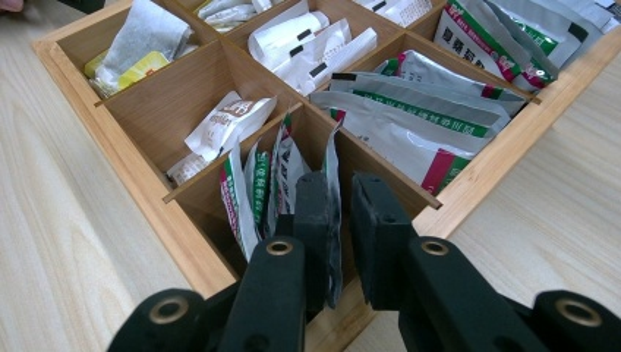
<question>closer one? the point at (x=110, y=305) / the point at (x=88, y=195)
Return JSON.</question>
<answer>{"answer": "point at (x=110, y=305)"}</answer>
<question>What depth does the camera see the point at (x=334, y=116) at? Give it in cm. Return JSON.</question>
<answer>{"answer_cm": 14.9}</answer>
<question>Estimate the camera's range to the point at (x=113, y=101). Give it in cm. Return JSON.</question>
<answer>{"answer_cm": 15.3}</answer>
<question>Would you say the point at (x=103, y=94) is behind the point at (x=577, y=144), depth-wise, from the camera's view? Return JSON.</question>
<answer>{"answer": false}</answer>
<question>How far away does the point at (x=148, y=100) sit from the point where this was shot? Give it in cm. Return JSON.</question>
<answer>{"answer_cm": 16.6}</answer>
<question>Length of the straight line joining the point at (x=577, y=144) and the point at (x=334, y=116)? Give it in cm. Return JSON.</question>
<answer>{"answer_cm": 17.6}</answer>
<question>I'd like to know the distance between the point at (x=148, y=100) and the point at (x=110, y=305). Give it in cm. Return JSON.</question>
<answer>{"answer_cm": 11.4}</answer>
